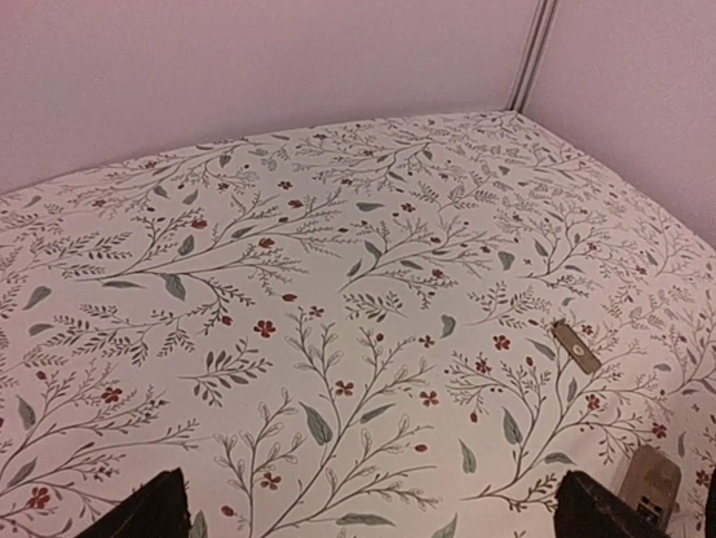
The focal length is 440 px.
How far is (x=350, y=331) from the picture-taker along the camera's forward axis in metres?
0.35

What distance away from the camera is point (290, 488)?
0.24m

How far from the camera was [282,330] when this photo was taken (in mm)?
336

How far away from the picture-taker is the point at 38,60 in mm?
356

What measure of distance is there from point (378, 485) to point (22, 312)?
1.043ft

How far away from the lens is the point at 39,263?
344 millimetres

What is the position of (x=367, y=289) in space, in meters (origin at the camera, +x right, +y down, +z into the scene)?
(0.008, 0.018, 0.386)

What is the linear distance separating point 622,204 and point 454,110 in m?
0.37

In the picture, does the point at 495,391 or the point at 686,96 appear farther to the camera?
the point at 686,96

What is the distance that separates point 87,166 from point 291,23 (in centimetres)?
32.0

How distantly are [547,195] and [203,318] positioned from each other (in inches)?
19.28

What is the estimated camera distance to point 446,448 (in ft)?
0.92

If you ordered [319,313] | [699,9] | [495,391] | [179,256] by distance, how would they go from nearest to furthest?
[495,391] → [319,313] → [179,256] → [699,9]

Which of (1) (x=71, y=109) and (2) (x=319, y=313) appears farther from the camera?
(1) (x=71, y=109)

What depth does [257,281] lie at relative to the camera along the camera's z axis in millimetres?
373

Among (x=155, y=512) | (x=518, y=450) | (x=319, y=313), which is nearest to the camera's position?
(x=155, y=512)

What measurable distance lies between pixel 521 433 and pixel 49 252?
1.459 ft

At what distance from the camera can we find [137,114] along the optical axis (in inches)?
18.75

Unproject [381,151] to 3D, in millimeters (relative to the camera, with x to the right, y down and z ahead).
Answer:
(33, -162, 596)

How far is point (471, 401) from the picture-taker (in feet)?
1.02

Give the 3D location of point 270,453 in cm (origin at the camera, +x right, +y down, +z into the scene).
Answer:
(-5.6, 11.7, 26.0)

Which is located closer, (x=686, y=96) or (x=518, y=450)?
(x=518, y=450)

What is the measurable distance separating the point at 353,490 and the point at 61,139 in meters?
0.49
